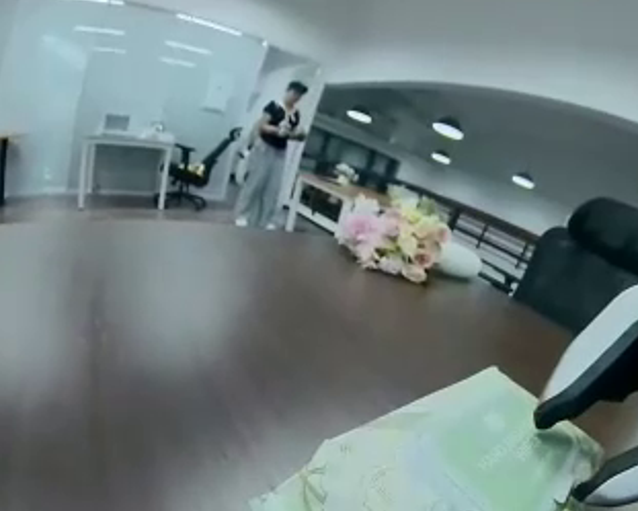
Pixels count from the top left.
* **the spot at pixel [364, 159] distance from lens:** 5169 millimetres
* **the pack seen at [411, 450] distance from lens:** 106 millimetres
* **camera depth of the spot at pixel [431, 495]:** 87 millimetres
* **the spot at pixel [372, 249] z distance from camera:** 585 millimetres
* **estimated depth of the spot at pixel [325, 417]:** 192 millimetres
